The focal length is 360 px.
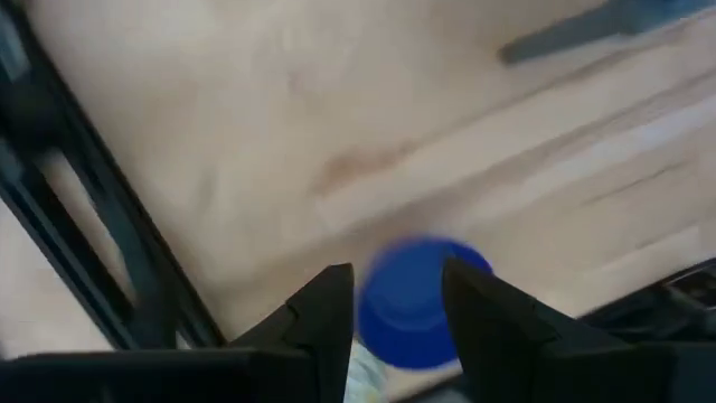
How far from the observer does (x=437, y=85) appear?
0.960 feet

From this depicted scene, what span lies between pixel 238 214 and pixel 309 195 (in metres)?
0.06

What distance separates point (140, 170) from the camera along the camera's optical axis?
0.27 metres

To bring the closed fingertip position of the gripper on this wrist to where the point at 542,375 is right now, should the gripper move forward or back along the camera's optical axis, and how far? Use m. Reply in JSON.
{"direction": "back", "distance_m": 0.053}

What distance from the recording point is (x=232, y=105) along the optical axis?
10.68 inches

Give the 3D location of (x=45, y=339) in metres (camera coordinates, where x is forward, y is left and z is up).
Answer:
(0.290, 0.255, -0.109)

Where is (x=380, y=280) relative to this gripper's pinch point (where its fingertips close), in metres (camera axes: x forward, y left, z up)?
(0.215, -0.008, -0.048)

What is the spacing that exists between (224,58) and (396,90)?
0.431 ft

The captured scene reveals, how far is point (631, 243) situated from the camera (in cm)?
36.6

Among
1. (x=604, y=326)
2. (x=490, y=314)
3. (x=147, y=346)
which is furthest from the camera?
(x=604, y=326)

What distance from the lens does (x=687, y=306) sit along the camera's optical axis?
35.0 centimetres

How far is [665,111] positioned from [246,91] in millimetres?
372

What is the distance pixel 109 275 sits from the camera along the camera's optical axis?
276 mm

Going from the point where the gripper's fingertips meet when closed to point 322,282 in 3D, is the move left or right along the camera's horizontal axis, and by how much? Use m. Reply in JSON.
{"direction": "left", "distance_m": 0.019}

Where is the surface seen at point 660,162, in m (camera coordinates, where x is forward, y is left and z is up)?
(0.346, -0.290, 0.041)

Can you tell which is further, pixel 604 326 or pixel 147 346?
pixel 604 326

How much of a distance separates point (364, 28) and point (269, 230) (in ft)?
0.57

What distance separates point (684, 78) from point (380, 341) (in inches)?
14.26

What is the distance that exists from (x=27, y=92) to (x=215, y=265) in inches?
6.50

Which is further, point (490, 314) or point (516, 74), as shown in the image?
point (516, 74)

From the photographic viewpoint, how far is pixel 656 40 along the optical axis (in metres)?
0.31

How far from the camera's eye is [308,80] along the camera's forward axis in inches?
10.81

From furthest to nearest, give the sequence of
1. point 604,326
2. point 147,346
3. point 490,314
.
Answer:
point 604,326, point 147,346, point 490,314

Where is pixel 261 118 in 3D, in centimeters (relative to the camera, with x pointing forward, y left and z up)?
(27.7, 7.6, 6.6)

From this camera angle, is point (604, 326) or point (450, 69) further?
point (604, 326)

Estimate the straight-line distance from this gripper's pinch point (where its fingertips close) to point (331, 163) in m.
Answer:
0.19

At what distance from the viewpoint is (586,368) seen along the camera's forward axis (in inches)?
1.85
